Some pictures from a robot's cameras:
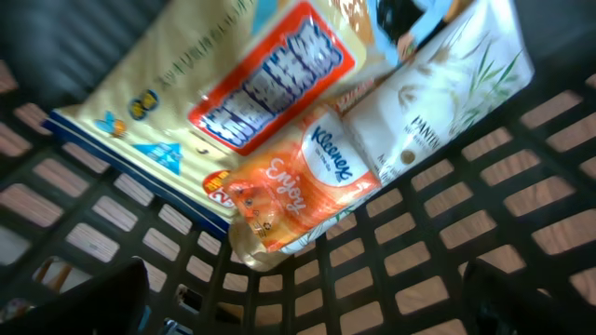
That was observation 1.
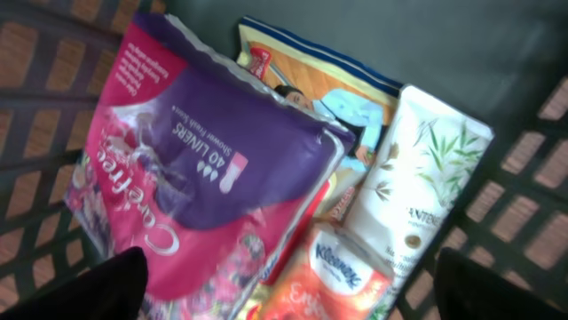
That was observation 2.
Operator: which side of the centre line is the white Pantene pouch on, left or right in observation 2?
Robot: Right.
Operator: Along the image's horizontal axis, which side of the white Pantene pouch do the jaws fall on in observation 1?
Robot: Left.
